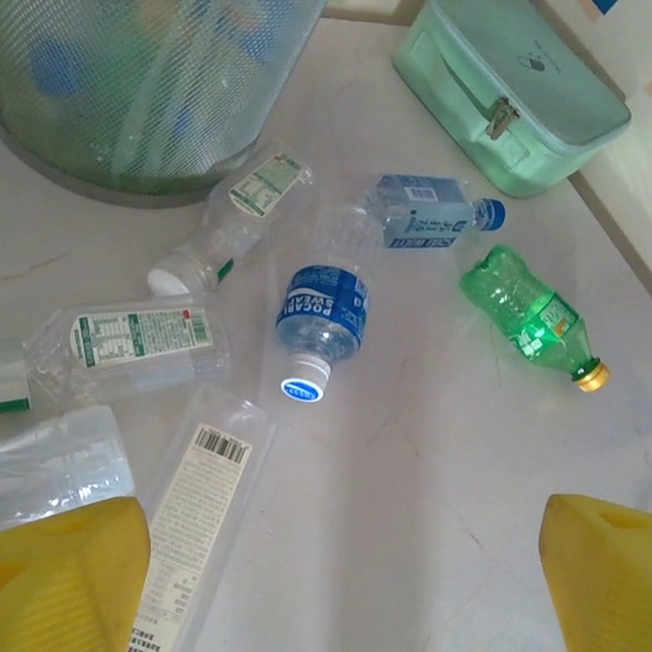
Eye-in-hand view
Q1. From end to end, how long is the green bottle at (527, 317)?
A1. 160 millimetres

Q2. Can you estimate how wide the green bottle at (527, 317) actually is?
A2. 59 millimetres

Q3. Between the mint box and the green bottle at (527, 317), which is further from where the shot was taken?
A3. the mint box

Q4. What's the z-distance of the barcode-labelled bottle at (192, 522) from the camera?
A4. 270 millimetres

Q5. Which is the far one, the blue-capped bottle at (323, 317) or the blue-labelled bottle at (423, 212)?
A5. the blue-labelled bottle

